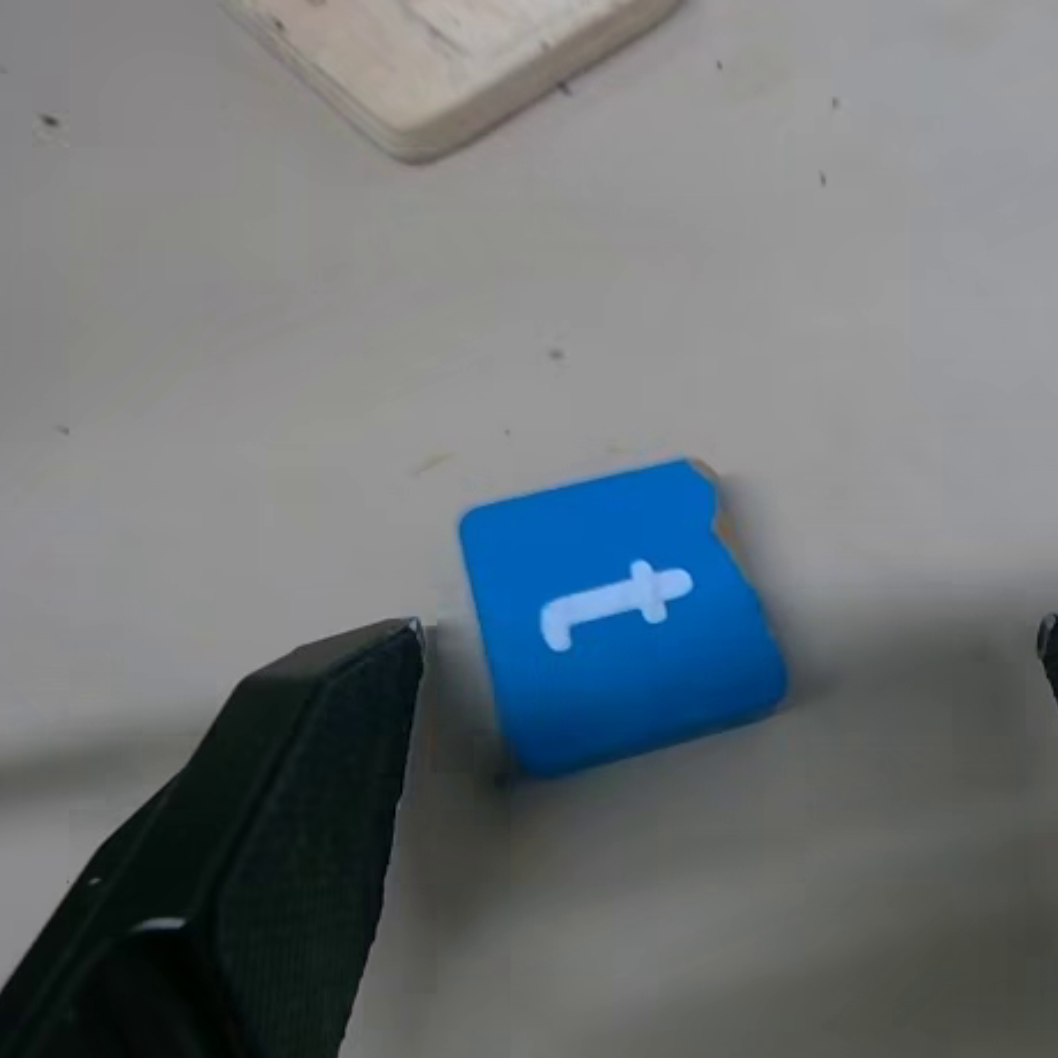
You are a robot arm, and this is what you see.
is the blue tile too wide for a gripper opening of 6 cm?
=> No
In the camera's frame, what displacement brings the wooden tray at pixel column 454, row 60 to where the blue tile at pixel column 624, row 615 is? Give left/right, up/down and forward/back. I need it in centimeters. Positive means right and up and forward.
=> 2.6, -7.9, -3.7
